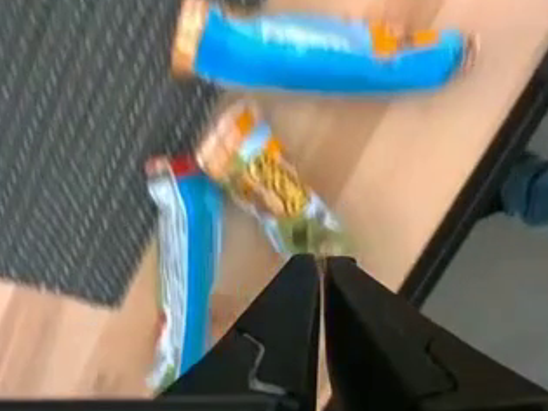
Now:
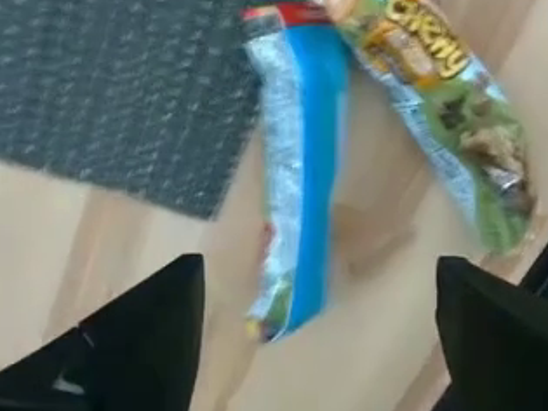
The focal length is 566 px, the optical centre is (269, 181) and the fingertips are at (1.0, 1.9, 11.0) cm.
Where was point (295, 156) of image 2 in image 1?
[182, 266]
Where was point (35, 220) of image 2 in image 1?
out of view
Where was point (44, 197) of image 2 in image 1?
out of view
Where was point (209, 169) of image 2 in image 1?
[115, 270]
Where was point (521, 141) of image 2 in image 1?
[352, 252]
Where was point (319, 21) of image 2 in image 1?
[201, 173]
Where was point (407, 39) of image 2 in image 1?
[266, 187]
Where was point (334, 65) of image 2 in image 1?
[212, 203]
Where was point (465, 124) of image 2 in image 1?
[309, 243]
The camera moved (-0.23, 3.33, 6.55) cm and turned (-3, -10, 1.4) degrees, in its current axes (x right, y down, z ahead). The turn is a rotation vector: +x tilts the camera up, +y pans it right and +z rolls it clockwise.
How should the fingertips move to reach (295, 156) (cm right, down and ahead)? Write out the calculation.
Same point in image 1: (182, 266)
Lens distortion: small
Without the rotation = (182, 266) rotated by (3, 10, -1.4) degrees = (283, 236)
Shift in y = 236 − 156 = 80 px
Pixels from centre = 236 − 181 = 55 px
Depth = (focal length × move down − pixels from centre × move ahead) / shift = (566 × 3.33 − 55 × 6.55) / 80 = (1884.78 − 360.25) / 80 = 1524.53 / 80 = 19.1 cm
Right of the camera = (x − centre x) × depth / focal length = (295 − 269) × 19.1 / 566 = 0.9 cm
Down from the camera = (y − centre y) × depth / focal length = (156 − 181) × 19.1 / 566 = -0.8 cm
Offset = (right, down, depth) − fingertips = (0.9, -0.8, 19.1) − (1.0, 1.9, 11.0) = (-0.1, -2.7, 8.1) cm
Is that point where the fingertips would close? no
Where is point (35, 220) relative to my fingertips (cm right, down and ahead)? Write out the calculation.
Same point in image 1: out of view, so can't triangulate
Depth ≈ 20.7 cm
Right of the camera = (x − centre x) × depth / focal length = (35 − 269) × 20.7 / 566 = -8.6 cm
Down from the camera = (y − centre y) × depth / focal length = (220 − 181) × 20.7 / 566 = 1.4 cm
Offset = (right, down, depth) − fingertips = (-8.6, 1.4, 20.7) − (1.0, 1.9, 11.0) = (-9.6, -0.5, 9.7) cm
Is that point where the fingertips would close? no
